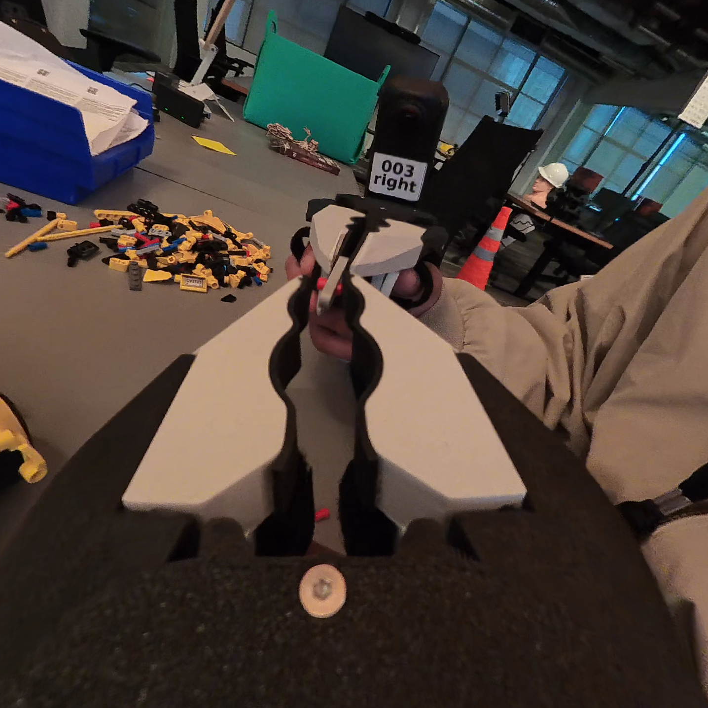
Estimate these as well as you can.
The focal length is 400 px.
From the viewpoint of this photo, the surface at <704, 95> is 344 centimetres away.
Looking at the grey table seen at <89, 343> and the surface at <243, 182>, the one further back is the surface at <243, 182>.
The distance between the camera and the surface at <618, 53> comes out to 473 centimetres.
